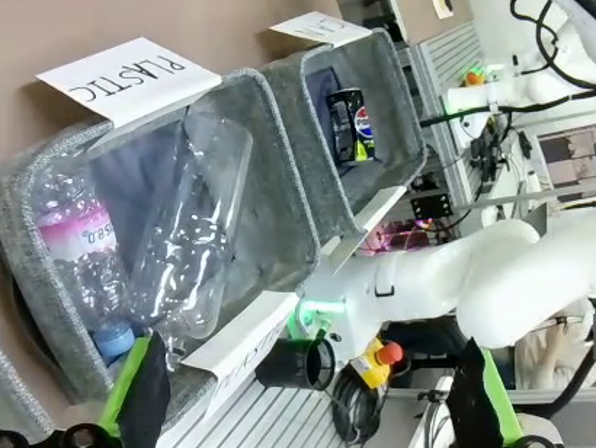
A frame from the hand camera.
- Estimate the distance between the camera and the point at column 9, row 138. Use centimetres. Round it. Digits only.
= 38
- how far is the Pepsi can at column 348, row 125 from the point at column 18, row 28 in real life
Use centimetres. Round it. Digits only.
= 49
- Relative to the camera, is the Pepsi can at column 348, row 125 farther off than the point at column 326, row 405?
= No
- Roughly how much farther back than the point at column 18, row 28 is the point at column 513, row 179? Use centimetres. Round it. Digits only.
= 192
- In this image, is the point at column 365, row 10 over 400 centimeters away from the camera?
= No
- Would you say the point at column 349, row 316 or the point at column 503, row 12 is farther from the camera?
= point at column 503, row 12
